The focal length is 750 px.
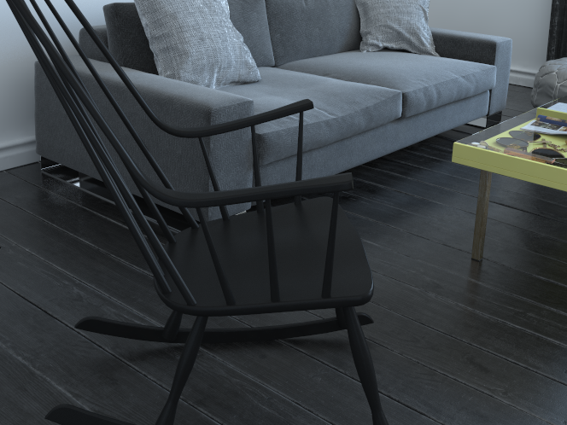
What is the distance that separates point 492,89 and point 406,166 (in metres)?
0.92

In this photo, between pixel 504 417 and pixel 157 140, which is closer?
pixel 504 417

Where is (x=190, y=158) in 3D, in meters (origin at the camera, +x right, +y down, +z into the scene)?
(-0.31, -0.18, 2.50)

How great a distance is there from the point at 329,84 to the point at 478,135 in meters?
8.01

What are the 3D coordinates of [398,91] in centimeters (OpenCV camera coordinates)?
(50, -52, 324)

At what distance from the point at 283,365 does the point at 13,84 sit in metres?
1.84

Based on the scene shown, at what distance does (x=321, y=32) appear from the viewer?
3.90 meters

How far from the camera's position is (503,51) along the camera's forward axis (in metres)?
4.03

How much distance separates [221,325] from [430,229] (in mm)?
1007

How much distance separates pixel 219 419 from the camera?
69.3 inches

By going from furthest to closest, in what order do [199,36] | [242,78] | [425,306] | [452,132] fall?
[452,132] > [242,78] > [199,36] > [425,306]

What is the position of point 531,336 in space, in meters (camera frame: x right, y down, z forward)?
(0.67, 0.33, 2.16)

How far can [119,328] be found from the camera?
1.96 meters

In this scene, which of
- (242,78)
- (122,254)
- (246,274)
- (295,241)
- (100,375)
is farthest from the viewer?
(242,78)

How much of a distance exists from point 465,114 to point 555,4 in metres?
1.51

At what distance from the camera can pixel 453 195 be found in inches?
124

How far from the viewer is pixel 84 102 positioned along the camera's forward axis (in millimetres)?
1350

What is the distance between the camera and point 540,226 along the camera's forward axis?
9.48 feet

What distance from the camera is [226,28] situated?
3022mm

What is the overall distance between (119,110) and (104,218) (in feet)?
3.60

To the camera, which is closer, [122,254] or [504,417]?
[504,417]

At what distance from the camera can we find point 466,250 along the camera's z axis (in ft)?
8.70

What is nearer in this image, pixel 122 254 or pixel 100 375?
pixel 100 375
